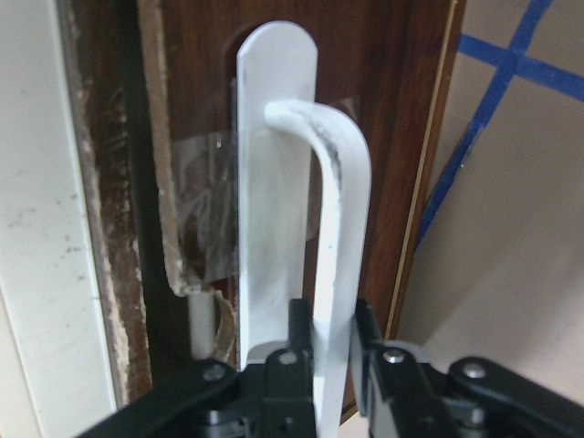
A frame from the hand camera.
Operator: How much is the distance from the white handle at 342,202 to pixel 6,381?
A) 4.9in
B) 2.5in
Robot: A
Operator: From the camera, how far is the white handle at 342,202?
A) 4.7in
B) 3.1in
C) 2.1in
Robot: A
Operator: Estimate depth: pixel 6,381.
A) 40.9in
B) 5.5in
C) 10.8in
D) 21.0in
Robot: B
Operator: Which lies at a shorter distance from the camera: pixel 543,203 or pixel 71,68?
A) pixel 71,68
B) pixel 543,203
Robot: A
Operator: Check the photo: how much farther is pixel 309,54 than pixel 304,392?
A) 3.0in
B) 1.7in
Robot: B
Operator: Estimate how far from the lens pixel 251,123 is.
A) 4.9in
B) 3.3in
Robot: A
